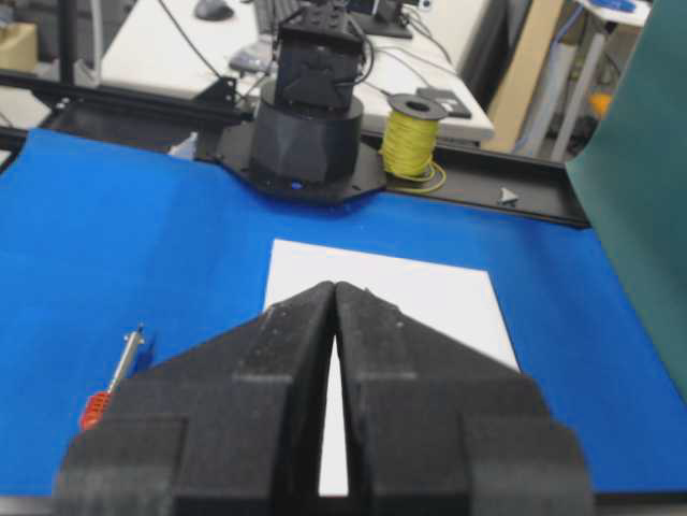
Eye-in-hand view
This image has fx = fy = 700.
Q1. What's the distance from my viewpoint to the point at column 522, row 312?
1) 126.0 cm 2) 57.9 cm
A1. 2

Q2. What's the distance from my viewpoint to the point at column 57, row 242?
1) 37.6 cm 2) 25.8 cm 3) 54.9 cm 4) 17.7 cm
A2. 3

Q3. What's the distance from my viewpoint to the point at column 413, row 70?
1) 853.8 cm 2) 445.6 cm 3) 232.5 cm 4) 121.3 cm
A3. 4

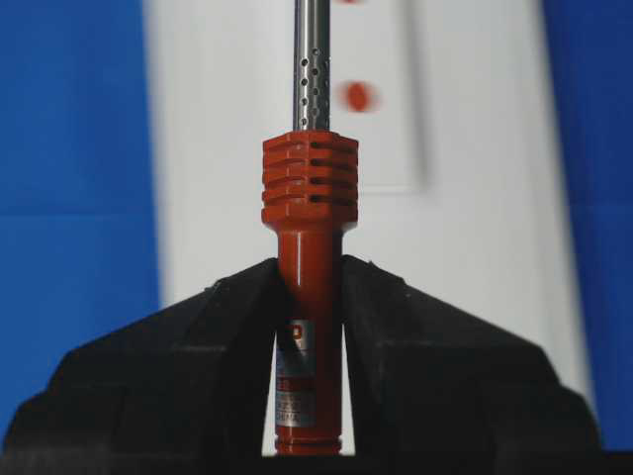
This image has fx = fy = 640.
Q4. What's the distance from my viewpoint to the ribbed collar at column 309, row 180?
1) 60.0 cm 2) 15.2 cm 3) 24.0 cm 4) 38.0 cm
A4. 2

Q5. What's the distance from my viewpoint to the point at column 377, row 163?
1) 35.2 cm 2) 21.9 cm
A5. 1

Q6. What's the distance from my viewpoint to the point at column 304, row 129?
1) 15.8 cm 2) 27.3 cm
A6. 1

